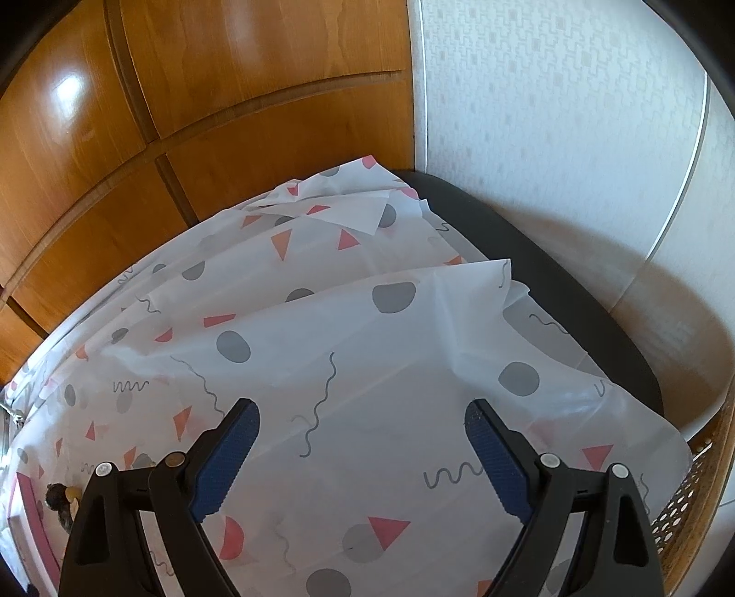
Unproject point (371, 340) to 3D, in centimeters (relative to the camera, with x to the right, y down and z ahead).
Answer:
(0.7, 1.4, 20.8)

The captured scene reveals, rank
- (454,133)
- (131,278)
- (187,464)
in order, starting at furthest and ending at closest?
(454,133)
(131,278)
(187,464)

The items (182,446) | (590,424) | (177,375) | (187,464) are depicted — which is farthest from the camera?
(177,375)

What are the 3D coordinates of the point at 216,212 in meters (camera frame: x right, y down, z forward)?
(-0.211, -0.157, 0.351)

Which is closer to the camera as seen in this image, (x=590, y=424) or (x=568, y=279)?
(x=590, y=424)

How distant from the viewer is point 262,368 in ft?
0.72

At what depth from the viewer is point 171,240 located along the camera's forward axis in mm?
330

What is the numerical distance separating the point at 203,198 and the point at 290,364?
284mm

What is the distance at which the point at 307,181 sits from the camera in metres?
0.32

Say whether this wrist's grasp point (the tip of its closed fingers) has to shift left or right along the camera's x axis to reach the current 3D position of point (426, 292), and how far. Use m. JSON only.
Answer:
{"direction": "right", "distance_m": 0.044}

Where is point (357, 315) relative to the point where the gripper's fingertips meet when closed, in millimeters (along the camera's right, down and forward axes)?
(-4, -40, 73)

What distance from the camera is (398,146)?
420 mm

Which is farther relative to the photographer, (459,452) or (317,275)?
(317,275)

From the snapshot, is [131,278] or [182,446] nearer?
[182,446]

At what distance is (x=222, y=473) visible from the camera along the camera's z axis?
7.4cm

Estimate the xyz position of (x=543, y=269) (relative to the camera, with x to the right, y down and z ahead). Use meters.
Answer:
(0.209, -0.059, 0.273)

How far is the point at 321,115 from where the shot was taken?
12.70 inches

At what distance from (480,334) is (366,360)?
87 mm

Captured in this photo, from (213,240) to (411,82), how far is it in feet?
1.31

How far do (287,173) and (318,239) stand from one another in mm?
158

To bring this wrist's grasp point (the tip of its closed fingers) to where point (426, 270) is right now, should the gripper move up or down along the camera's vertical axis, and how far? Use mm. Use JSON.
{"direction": "up", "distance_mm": 72}

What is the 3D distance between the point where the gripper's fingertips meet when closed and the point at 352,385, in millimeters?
84

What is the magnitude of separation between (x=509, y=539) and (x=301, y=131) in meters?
0.50

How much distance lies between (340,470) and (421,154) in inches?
19.43

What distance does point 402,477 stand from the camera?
17.2 centimetres

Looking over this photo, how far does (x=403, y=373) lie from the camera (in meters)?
0.21

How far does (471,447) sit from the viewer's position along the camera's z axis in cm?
17.7
